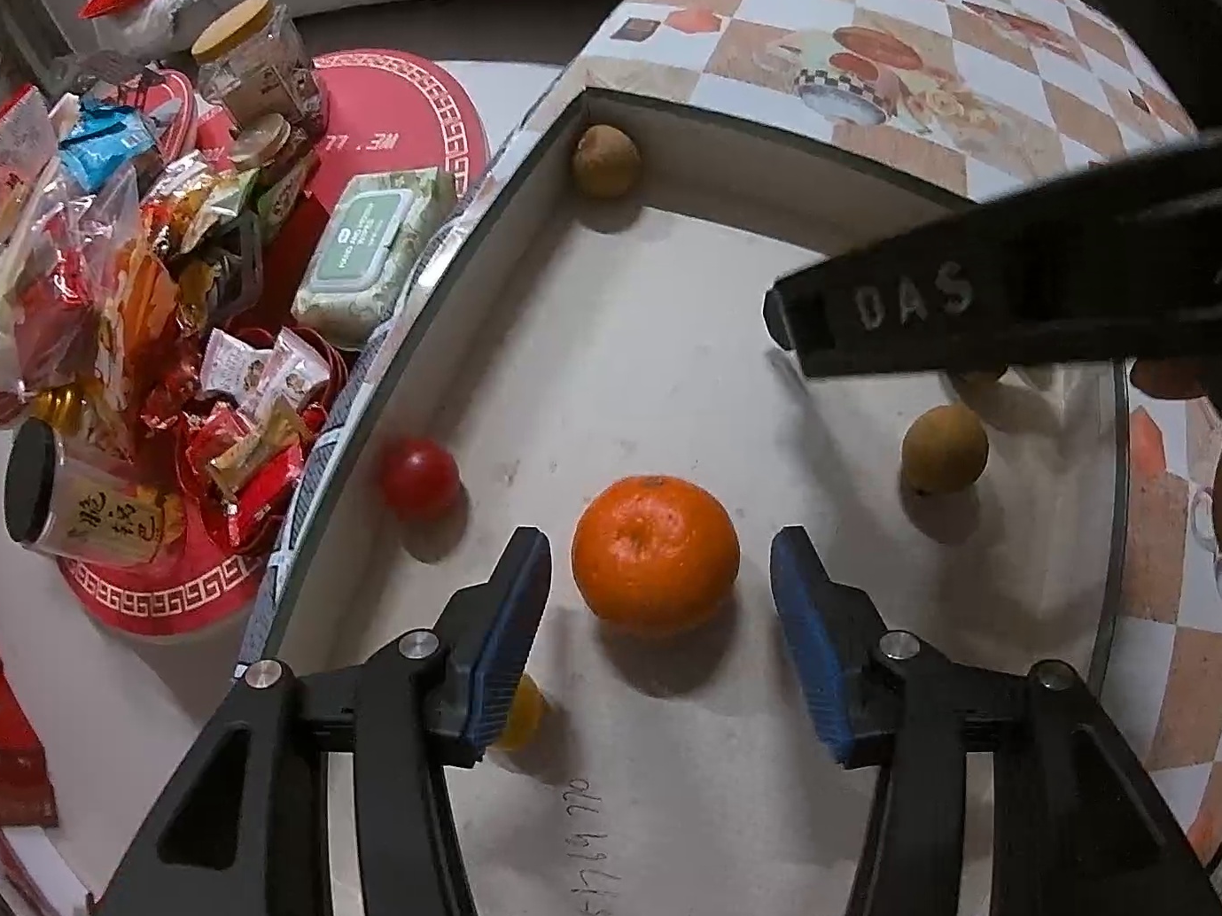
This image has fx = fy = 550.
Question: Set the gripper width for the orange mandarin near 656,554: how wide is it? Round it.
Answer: 4 cm.

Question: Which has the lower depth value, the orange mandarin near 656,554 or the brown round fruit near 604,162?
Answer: The orange mandarin.

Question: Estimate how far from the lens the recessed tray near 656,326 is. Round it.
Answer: 17 cm.

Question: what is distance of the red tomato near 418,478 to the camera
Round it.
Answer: 13 cm.

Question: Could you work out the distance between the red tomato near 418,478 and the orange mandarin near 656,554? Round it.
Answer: 7 cm.

